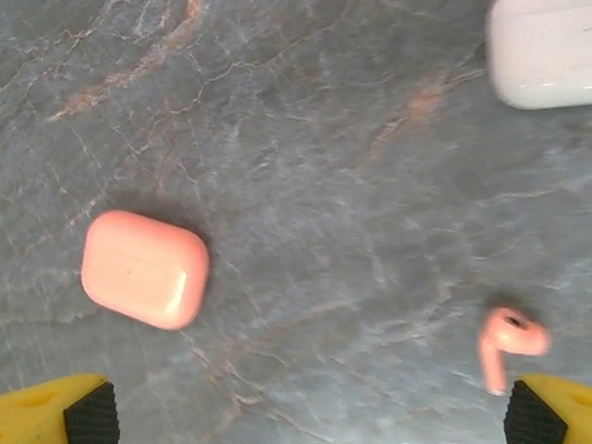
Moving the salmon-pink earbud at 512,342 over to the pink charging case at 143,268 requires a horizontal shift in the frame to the left.
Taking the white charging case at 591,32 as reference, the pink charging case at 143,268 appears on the left side in the photo.
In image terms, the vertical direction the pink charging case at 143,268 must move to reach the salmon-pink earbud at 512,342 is down.
